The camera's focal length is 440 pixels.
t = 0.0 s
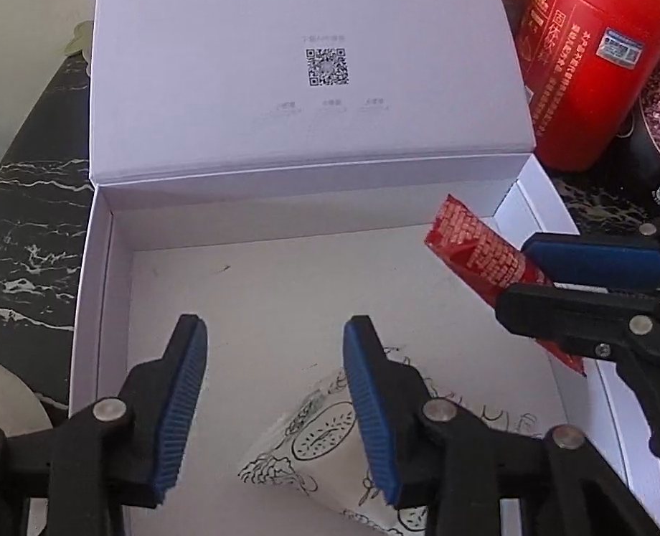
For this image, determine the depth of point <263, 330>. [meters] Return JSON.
{"estimate_m": 0.212}
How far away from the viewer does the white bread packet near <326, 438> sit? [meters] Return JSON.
{"estimate_m": 0.154}
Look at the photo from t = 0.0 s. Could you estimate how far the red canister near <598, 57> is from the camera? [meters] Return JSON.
{"estimate_m": 0.209}
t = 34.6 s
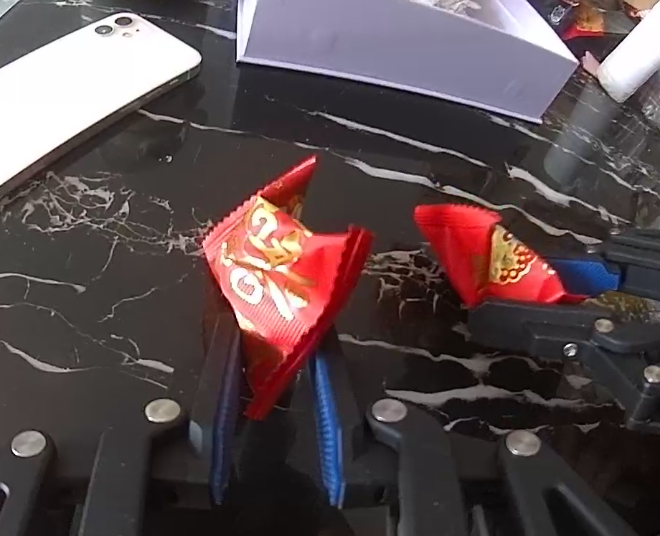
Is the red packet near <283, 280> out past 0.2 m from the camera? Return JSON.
{"estimate": false}
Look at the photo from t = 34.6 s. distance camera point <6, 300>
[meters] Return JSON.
{"estimate_m": 0.124}
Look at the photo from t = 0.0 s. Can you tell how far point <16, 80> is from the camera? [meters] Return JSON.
{"estimate_m": 0.460}
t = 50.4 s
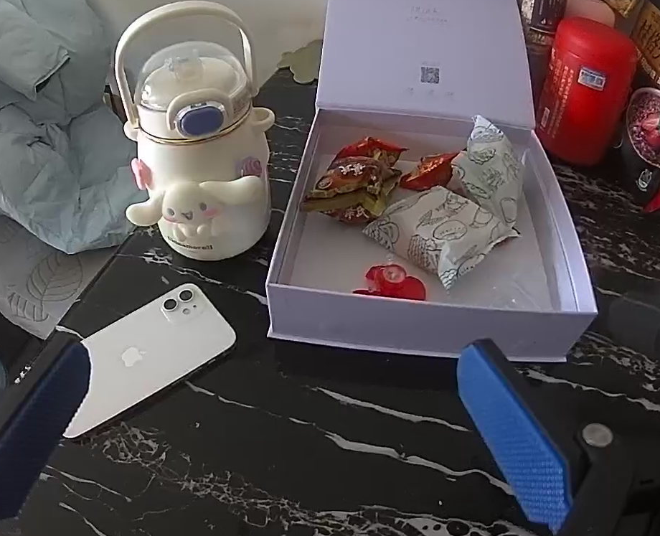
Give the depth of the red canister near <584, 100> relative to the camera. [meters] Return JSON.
{"estimate_m": 0.395}
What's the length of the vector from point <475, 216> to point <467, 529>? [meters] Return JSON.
{"estimate_m": 0.228}
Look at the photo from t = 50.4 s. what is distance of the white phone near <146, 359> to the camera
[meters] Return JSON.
{"estimate_m": 0.289}
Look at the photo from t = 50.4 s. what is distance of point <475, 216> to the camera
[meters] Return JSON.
{"estimate_m": 0.333}
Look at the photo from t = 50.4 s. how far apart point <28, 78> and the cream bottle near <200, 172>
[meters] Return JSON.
{"estimate_m": 0.568}
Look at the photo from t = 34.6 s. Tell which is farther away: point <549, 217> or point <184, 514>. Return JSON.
{"estimate": "point <549, 217>"}
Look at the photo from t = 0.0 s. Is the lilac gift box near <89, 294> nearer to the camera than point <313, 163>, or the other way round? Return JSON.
{"estimate": "lilac gift box near <89, 294>"}
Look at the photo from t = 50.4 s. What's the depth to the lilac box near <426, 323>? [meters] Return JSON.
{"estimate_m": 0.278}
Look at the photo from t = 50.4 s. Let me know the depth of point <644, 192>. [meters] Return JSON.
{"estimate_m": 0.409}
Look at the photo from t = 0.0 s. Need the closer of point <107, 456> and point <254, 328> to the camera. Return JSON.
{"estimate": "point <107, 456>"}
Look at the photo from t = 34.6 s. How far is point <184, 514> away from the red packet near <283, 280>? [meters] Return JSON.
{"estimate_m": 0.082}
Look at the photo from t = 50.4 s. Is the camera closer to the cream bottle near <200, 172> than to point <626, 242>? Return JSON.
{"estimate": true}
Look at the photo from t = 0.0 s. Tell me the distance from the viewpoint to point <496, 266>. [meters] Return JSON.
{"estimate_m": 0.140}
